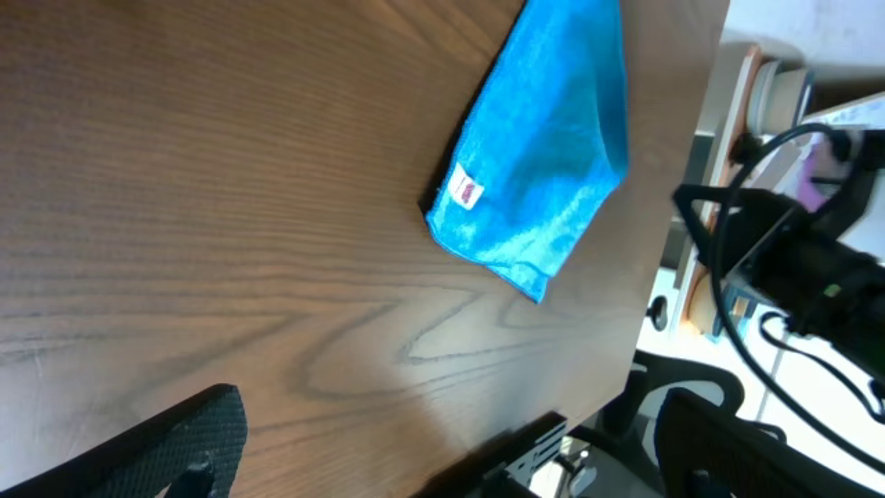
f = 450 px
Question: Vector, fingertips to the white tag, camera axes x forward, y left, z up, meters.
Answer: [0.252, -0.017, 0.079]

